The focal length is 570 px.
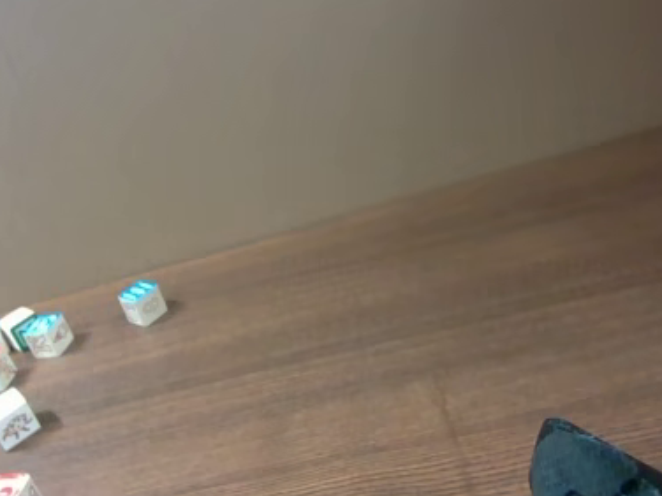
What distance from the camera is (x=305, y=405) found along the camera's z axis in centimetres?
39.0

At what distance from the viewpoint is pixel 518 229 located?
1.776ft

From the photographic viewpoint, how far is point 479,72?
0.609 meters

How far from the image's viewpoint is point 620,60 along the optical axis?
630 millimetres

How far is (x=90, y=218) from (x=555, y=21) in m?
0.527

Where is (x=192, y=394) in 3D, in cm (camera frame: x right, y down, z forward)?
(-10.5, 11.1, 42.4)

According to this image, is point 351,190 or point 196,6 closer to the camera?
point 196,6

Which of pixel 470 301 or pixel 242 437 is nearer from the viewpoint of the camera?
pixel 242 437

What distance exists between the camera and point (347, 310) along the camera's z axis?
0.482m

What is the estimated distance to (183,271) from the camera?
0.617 m

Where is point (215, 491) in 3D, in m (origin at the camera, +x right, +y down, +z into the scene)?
(-0.070, 0.146, 0.339)

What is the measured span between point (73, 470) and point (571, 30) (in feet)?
1.994

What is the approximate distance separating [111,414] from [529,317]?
1.040 ft

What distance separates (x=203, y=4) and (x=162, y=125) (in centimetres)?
12.7

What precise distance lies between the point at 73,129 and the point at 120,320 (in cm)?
20.4

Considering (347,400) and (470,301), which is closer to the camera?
(347,400)

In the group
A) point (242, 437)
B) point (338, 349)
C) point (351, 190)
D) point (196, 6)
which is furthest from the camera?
point (351, 190)

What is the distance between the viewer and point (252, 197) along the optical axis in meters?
0.624

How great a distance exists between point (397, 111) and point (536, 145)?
163 millimetres

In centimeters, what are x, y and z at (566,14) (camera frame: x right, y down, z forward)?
(23.3, -23.4, 59.9)

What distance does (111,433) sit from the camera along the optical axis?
15.86 inches

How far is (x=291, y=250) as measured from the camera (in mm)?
603

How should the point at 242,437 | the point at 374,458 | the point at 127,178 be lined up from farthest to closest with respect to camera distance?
1. the point at 127,178
2. the point at 242,437
3. the point at 374,458
